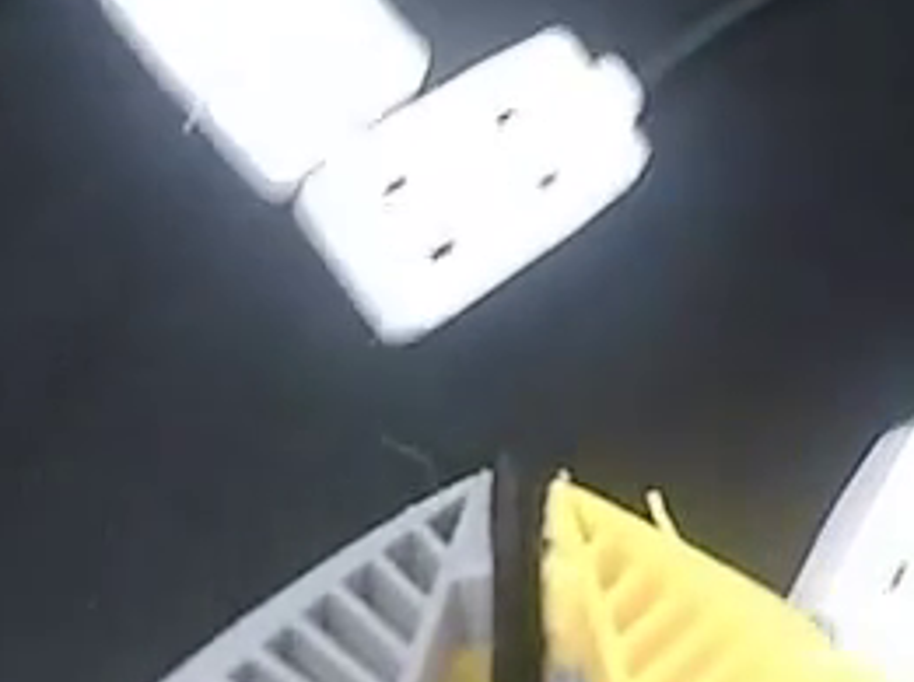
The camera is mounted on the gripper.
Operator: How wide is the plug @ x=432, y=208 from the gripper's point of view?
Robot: I'd put it at 3.0 centimeters.
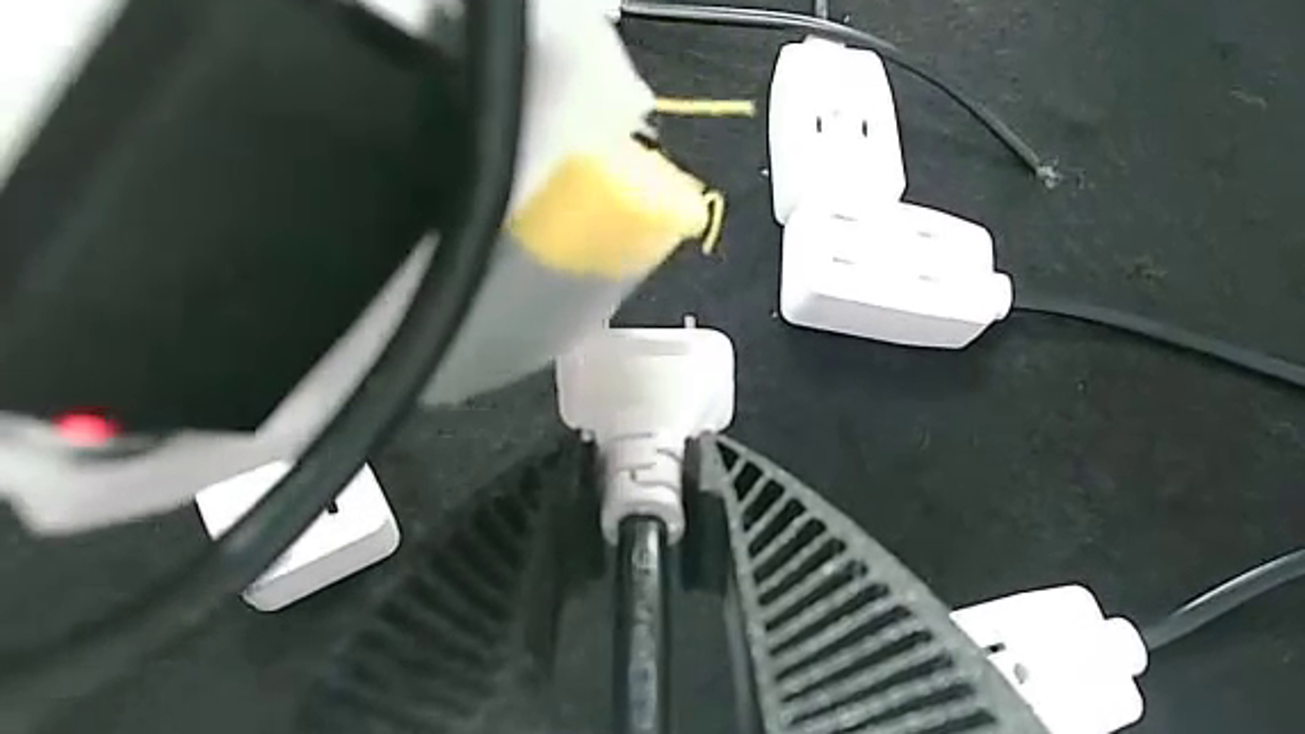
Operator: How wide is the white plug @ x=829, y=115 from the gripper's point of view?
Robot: I'd put it at 3.3 centimeters.
